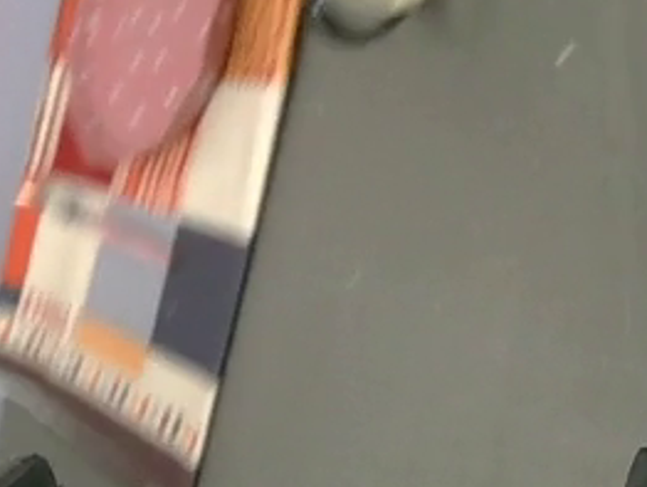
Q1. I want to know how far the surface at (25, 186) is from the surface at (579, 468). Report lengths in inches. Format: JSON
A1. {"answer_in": 22.5}

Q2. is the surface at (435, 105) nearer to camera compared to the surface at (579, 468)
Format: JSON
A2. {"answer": false}

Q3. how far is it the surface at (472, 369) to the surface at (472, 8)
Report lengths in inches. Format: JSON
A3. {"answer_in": 7.1}

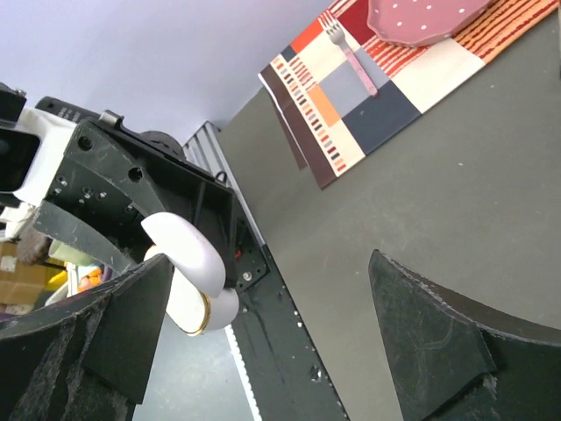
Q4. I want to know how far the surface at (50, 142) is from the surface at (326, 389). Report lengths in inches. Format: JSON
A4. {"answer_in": 15.5}

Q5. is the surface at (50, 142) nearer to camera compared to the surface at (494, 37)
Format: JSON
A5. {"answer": true}

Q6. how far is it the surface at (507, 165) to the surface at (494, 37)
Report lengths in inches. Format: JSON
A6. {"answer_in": 6.9}

